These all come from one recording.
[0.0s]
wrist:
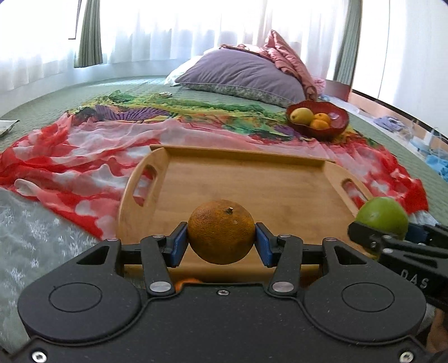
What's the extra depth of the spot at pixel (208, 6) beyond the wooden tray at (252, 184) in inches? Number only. 35.4
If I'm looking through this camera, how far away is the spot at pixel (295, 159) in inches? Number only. 15.7
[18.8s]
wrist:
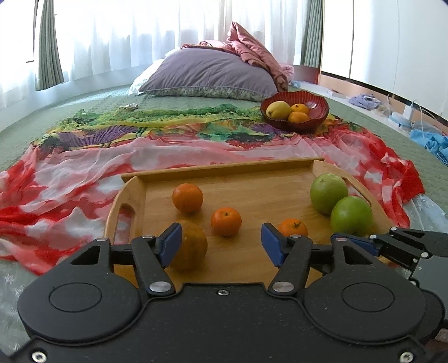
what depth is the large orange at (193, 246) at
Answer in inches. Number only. 7.4
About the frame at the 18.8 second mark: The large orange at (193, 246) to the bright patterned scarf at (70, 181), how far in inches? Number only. 11.7
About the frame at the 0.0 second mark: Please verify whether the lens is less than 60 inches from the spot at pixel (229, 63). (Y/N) Y
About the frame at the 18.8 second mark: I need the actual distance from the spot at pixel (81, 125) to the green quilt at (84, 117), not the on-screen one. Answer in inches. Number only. 3.8
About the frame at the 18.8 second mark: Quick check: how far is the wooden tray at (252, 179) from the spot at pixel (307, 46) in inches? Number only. 69.6
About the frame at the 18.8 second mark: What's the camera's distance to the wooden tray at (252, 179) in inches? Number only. 13.7
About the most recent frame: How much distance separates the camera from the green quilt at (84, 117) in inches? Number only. 27.1
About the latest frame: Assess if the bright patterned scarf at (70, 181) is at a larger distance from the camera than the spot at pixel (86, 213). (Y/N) Y
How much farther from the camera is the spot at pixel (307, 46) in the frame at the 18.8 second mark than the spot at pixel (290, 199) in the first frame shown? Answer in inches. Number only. 46.4
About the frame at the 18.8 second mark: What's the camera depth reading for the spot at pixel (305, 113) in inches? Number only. 22.3
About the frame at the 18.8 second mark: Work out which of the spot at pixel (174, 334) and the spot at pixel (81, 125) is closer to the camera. spot at pixel (174, 334)
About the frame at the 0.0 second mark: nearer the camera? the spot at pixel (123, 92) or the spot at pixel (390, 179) spot at pixel (390, 179)
